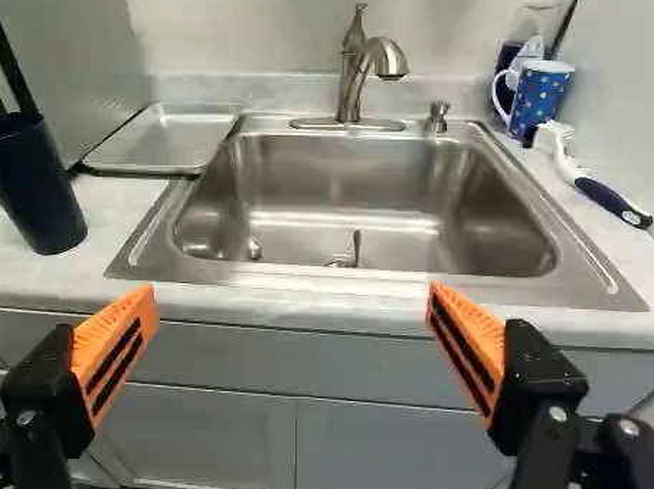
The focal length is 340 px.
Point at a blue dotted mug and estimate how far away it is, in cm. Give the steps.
Location: (545, 78)
Opposite edges: (518, 79), (555, 113)
Size in the image = sqrt((555 - 518)^2 + (113 - 79)^2) = 50 px
True size ≈ 10.0 cm
Depth = focal length * true size / size in the image = 340 * 10.0 / 50 = 68.0 cm
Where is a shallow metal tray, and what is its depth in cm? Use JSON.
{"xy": [170, 138], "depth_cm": 74.6}
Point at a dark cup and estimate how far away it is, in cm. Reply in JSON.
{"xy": [10, 150], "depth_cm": 36.5}
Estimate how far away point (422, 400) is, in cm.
48.3
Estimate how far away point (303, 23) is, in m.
0.776
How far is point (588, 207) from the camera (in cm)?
53.8
